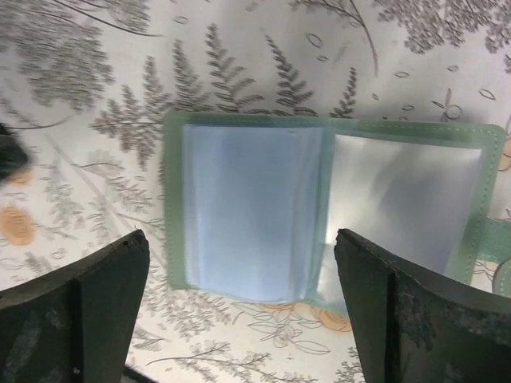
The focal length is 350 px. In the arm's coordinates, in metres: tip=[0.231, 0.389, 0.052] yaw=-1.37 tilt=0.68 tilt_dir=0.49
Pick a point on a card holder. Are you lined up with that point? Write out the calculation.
Card holder: pixel (276, 179)
Where the gripper would land if lowered straight down: (256, 217)
Gap right in the image: about 0.010 m
Gap up in the image: about 0.020 m
Image right, in the arm's axes = (cos(yaw), sin(yaw)) = (cos(-1.37), sin(-1.37)) = (0.199, -0.980)
Image up, in the arm's axes = (-sin(yaw), cos(yaw)) = (0.980, 0.199)
Move = gap right * image right + gap up * image up = 0.010 * (0.199, -0.980) + 0.020 * (0.980, 0.199) = (0.022, -0.006) m
Goal = tip + move = (0.231, 0.389) + (0.022, -0.006) = (0.253, 0.383) m
Distance to move = sqrt(0.022^2 + (-0.006)^2) = 0.023 m
Lined up (within 0.02 m)? 0.023 >= 0.02, so no
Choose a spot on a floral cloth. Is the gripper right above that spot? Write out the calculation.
Floral cloth: pixel (74, 69)
Where the gripper would land if lowered straight down: (256, 217)
Gap right in the image: about -0.105 m
Gap up in the image: about 0.077 m
Image right, in the arm's axes = (cos(yaw), sin(yaw)) = (cos(-1.37), sin(-1.37)) = (0.199, -0.980)
Image up, in the arm's axes = (-sin(yaw), cos(yaw)) = (0.980, 0.199)
Move = gap right * image right + gap up * image up = -0.105 * (0.199, -0.980) + 0.077 * (0.980, 0.199) = (0.055, 0.118) m
Goal = tip + move = (0.231, 0.389) + (0.055, 0.118) = (0.286, 0.507) m
Distance to move = sqrt(0.055^2 + 0.118^2) = 0.130 m
Lined up (within 0.02 m)? 0.130 >= 0.02, so no
